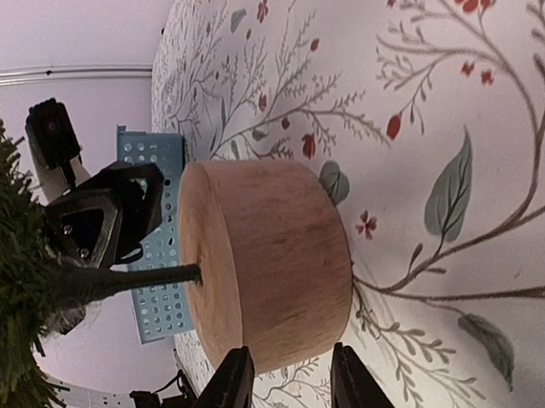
How far should I advance the hand so its fingertips are level with the blue basket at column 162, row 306? Answer in m. Round it.
Answer: About 0.23 m
Give the lateral move that would center the gripper on the blue basket. Answer in m. Round it.
Answer: Left by 0.16 m
